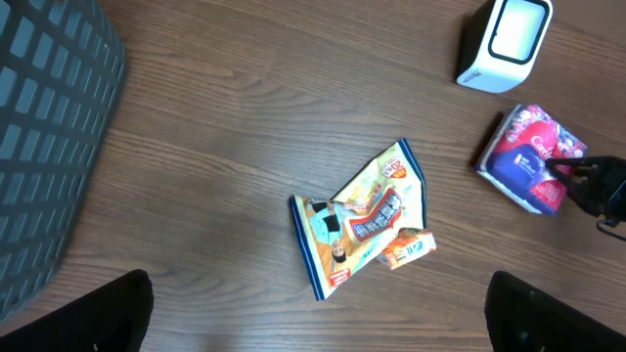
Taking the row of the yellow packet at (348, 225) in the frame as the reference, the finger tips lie below it.
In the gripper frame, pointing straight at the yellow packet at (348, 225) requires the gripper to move down.
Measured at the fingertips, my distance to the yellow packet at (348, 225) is 329 millimeters.
